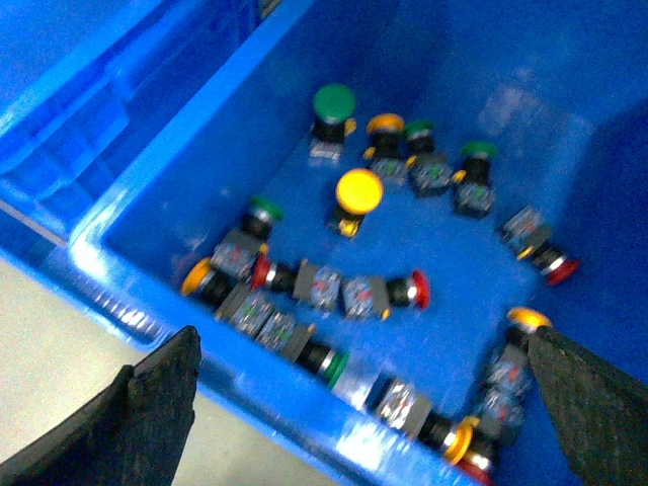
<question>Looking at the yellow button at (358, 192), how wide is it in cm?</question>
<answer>3.9 cm</answer>
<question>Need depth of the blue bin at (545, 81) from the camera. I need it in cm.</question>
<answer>46.4 cm</answer>
